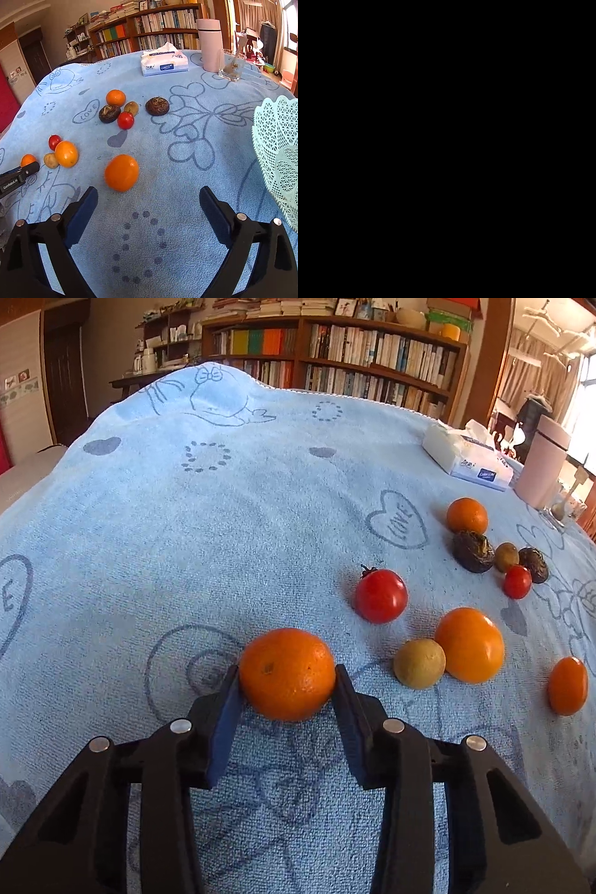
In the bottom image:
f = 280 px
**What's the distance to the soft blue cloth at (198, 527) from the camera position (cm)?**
I'd estimate 18.0 centimeters.

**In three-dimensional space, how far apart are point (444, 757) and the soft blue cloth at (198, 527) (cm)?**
My estimate is 18.6 centimeters.

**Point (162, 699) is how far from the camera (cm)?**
10.9 centimeters.

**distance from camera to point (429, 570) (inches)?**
Looks like 7.4 inches.

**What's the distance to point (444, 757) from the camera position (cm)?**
It's 6.6 centimeters away.

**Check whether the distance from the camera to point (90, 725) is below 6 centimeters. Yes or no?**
No.

